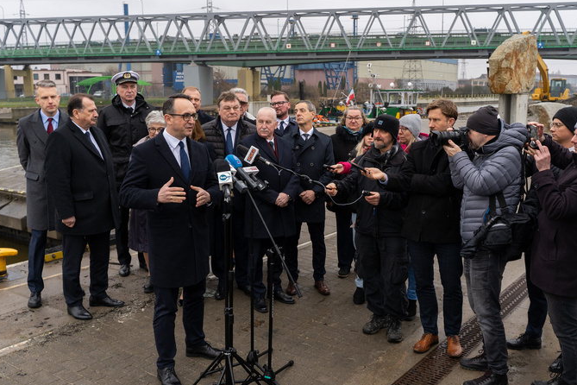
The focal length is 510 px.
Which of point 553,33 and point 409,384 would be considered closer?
point 409,384

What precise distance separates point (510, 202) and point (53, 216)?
4490 millimetres

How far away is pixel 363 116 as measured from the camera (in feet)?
21.1

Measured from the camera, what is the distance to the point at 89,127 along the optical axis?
17.3 ft

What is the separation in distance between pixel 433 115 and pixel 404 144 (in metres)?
1.15

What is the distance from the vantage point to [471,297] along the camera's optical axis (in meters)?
3.82

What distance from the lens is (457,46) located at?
44.9 metres

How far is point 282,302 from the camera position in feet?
18.0

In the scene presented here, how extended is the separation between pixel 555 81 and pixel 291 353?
57.6m

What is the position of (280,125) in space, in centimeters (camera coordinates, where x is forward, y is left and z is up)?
(639, 9, 84)

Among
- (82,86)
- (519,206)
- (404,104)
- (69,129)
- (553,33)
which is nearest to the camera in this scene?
(519,206)

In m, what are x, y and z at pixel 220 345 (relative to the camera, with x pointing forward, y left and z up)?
(4.52, 0.59, -1.34)

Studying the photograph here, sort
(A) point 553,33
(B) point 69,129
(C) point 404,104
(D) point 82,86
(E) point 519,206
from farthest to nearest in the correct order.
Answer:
1. (D) point 82,86
2. (A) point 553,33
3. (C) point 404,104
4. (B) point 69,129
5. (E) point 519,206

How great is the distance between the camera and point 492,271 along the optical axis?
144 inches

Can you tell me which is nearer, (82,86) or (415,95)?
(415,95)

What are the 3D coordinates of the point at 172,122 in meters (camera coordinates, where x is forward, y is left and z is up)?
(3.84, 0.86, 0.52)

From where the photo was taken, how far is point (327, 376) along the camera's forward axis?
13.0 feet

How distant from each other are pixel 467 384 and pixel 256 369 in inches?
62.9

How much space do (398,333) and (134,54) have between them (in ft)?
176

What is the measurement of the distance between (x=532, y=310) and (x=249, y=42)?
5084cm

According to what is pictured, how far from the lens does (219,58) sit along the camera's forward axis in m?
49.6

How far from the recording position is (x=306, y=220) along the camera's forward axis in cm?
572

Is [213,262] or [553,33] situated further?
[553,33]
